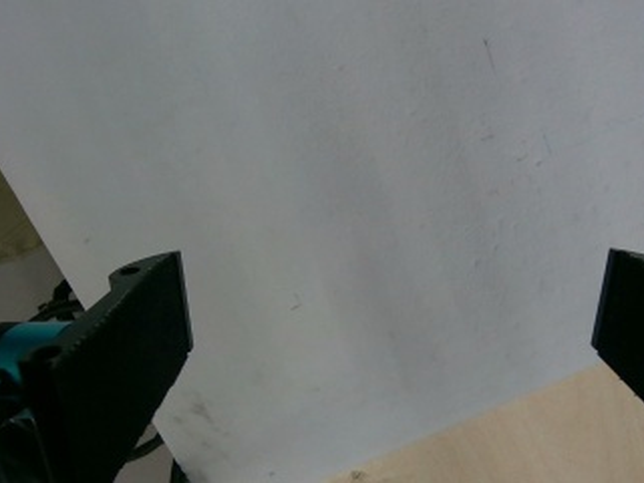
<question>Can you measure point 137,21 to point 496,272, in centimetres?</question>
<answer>Approx. 21.3 centimetres</answer>
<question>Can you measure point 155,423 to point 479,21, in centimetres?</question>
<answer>Approx. 26.6 centimetres</answer>
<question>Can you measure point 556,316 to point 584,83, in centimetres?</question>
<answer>Approx. 12.2 centimetres</answer>
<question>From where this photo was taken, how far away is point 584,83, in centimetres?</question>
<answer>Approx. 20.8 centimetres</answer>
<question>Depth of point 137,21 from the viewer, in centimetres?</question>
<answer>Approx. 20.3 centimetres</answer>
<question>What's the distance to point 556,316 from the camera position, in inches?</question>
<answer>Approx. 9.1 inches</answer>
